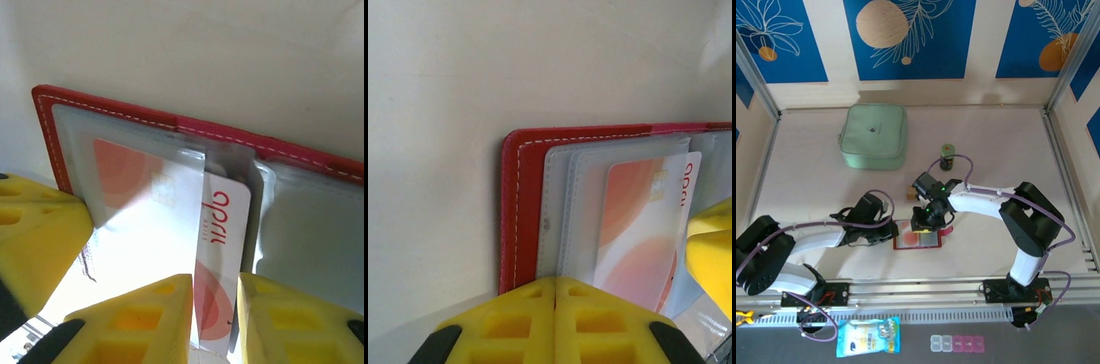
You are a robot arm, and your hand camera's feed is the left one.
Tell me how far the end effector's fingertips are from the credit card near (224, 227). Roughly 2.0 cm.
